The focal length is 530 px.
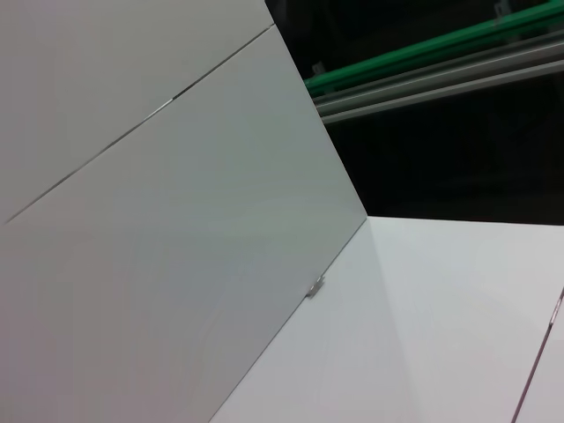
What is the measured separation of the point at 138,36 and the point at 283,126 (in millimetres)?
271

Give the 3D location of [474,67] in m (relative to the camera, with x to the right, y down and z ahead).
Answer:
(0.706, -0.554, 2.039)

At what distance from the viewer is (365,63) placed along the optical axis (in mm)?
2378

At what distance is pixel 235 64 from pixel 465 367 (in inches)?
20.67

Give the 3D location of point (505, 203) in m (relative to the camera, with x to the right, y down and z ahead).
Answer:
(1.039, -0.049, 2.570)

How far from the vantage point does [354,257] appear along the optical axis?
3.096 feet

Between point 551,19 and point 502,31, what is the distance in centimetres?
17.0

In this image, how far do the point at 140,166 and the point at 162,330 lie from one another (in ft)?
0.713

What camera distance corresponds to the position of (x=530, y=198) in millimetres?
2489

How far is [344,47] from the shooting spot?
2796 mm

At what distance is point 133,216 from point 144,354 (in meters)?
0.178

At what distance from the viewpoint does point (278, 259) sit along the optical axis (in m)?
0.861

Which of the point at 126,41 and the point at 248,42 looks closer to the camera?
the point at 126,41

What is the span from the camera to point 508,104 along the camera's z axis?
7.648ft

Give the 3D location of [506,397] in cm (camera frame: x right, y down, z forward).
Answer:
(24.2, 20.4, 59.8)

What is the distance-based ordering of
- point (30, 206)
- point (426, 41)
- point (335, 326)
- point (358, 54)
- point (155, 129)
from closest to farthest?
point (30, 206), point (155, 129), point (335, 326), point (426, 41), point (358, 54)

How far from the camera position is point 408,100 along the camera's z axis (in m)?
2.276

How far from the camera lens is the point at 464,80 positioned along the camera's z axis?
2.118 m

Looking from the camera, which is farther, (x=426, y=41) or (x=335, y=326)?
(x=426, y=41)

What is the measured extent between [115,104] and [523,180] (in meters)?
2.259

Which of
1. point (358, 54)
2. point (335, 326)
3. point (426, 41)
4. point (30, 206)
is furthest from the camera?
point (358, 54)

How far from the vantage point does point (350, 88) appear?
8.185 ft

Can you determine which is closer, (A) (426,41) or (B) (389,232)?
(B) (389,232)
